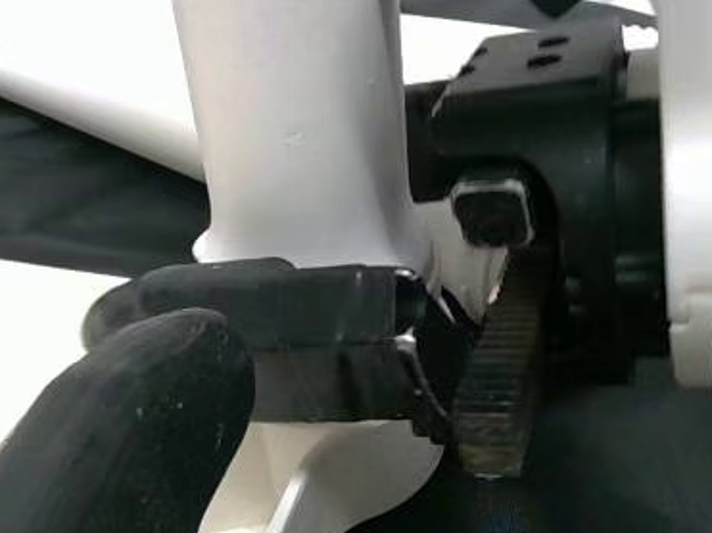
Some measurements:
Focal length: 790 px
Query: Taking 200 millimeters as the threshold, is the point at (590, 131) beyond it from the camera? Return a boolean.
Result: False
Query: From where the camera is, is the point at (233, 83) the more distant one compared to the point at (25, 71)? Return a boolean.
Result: False
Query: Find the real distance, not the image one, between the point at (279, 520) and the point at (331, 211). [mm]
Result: About 54 millimeters
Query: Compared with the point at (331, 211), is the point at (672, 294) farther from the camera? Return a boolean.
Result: False
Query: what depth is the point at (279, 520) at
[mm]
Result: About 134 millimeters
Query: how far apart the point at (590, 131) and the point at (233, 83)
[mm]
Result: About 54 millimeters
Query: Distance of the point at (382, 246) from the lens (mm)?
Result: About 128 millimeters
